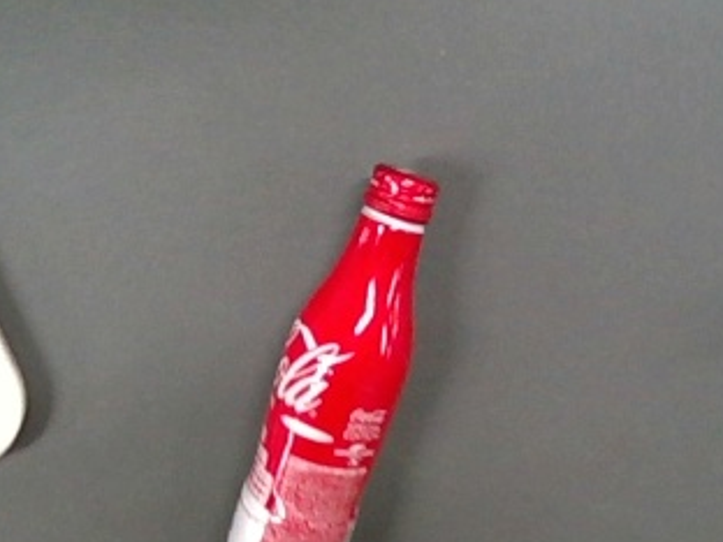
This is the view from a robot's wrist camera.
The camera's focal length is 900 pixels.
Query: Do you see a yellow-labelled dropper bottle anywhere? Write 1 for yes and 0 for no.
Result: 0
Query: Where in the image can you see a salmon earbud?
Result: There isn't a salmon earbud in this view.
